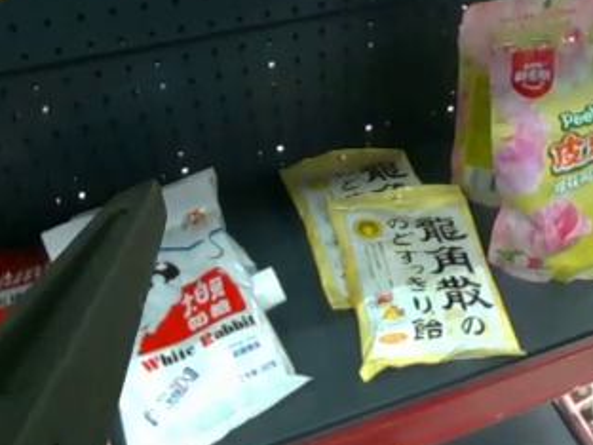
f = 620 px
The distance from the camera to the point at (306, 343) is 508 mm.
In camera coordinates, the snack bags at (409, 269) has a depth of 528 mm.
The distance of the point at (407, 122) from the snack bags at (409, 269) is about 206 mm.
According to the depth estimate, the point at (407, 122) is 669 mm from the camera.
